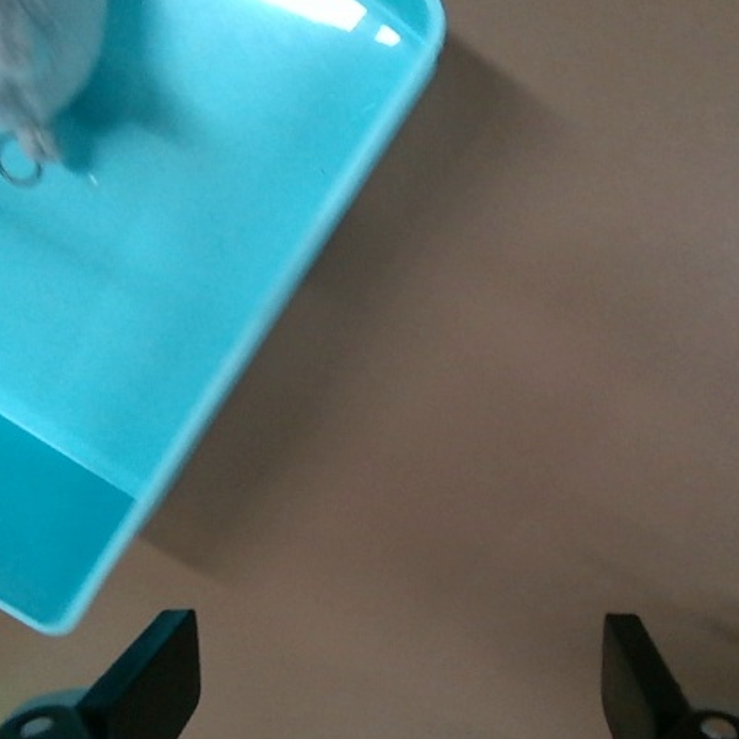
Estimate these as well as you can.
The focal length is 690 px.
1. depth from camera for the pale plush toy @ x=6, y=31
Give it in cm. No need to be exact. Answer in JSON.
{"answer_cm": 25}
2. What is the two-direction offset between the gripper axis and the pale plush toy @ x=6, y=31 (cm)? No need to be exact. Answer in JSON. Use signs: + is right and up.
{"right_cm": -15, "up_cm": 19}
